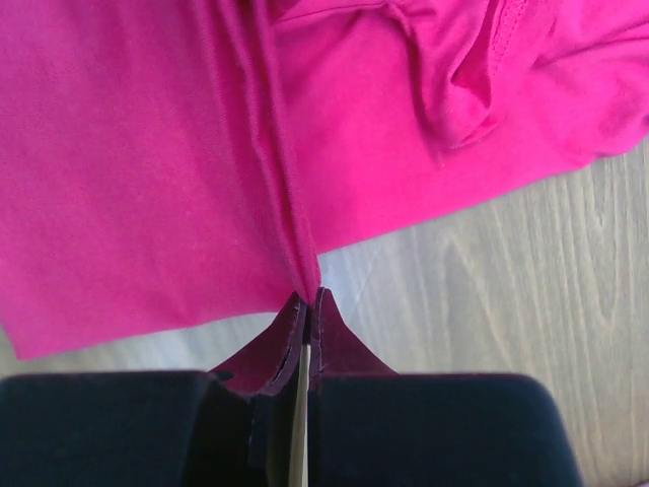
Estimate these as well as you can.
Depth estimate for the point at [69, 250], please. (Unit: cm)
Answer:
It's about 17.1 centimetres away.
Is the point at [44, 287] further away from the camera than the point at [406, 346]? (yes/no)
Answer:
no
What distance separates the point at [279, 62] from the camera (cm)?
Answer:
16.8 centimetres.
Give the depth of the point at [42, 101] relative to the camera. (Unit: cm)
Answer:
Approximately 15.4 centimetres.
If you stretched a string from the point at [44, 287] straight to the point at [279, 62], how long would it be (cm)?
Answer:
roughly 14.1 centimetres
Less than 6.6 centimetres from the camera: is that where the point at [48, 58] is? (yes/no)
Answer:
no
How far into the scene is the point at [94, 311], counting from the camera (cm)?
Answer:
Close to 18.0 centimetres.
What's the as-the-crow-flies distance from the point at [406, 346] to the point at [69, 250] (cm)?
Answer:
Around 17.6 centimetres, point to point.
